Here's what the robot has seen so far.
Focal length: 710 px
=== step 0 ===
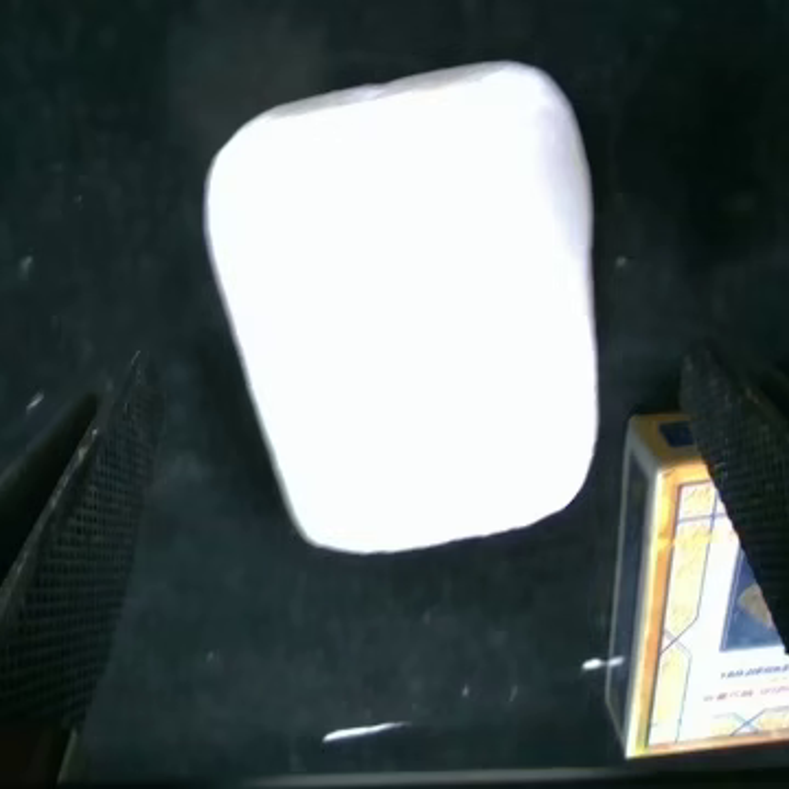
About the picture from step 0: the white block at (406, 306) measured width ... 5.9 cm.
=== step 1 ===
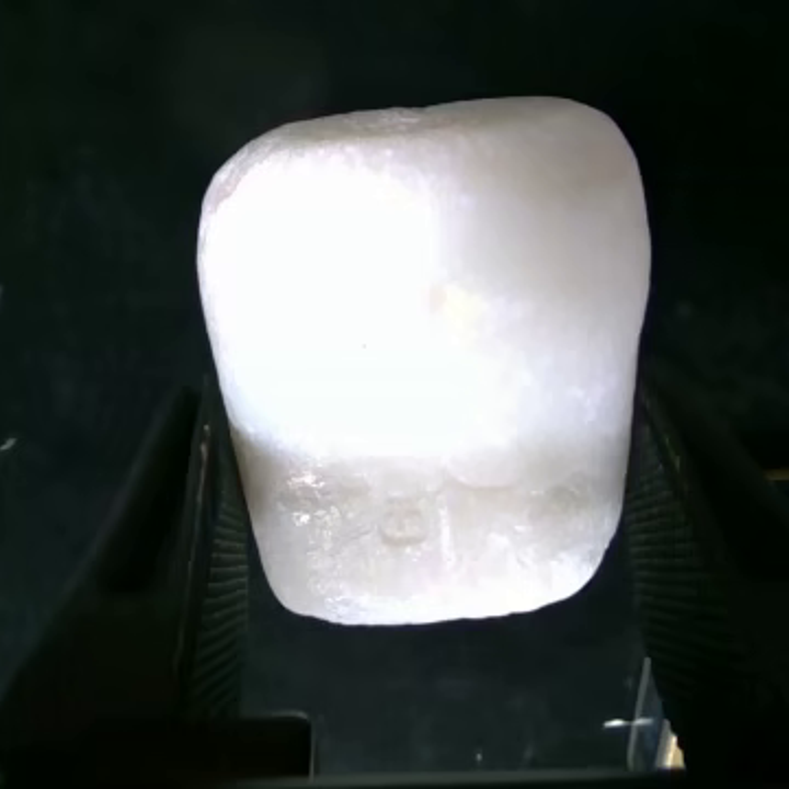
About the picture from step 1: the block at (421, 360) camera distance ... 9.9 cm.
